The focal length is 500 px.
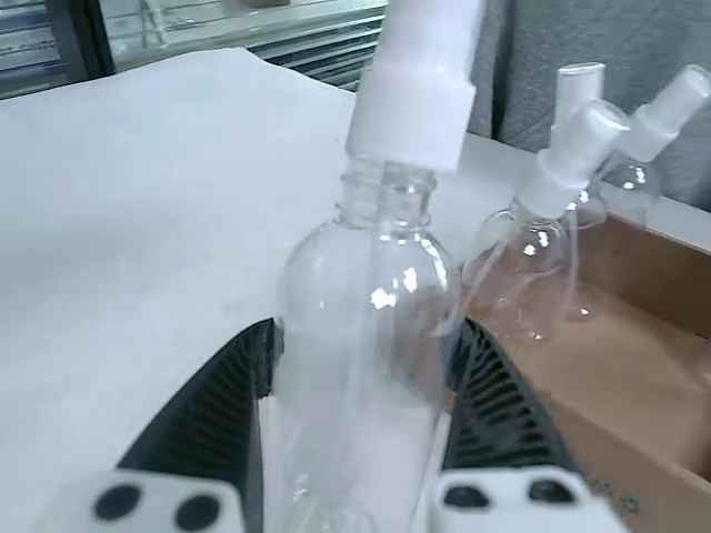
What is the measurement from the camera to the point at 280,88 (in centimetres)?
61.9

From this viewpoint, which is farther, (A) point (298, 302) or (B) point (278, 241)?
(B) point (278, 241)

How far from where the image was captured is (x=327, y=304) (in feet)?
0.383

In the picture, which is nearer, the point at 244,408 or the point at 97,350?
the point at 244,408

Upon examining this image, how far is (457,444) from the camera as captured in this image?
0.091m

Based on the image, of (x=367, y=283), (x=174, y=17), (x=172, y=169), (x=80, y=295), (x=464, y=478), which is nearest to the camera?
(x=464, y=478)

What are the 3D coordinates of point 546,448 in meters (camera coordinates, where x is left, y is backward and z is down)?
(-0.031, -0.086, 0.031)

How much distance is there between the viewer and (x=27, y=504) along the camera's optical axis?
0.209 meters

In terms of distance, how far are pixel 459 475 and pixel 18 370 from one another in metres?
0.273

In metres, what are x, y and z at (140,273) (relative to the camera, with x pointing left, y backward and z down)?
(0.149, -0.333, 0.005)

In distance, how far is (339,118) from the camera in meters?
0.557

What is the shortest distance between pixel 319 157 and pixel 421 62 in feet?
1.310

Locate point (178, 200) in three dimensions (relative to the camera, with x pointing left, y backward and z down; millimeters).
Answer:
(151, -406, -54)

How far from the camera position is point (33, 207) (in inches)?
15.10

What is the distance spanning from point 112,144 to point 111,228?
142 mm

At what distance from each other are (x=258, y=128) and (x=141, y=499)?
49.1cm

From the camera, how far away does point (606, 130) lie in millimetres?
175

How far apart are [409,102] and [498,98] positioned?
0.448 metres

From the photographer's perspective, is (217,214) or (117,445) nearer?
(117,445)

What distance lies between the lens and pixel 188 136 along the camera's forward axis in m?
0.498

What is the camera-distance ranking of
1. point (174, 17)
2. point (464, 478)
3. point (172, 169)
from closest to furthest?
point (464, 478)
point (172, 169)
point (174, 17)

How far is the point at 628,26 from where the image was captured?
0.374 meters

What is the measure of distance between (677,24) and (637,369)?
24.6cm
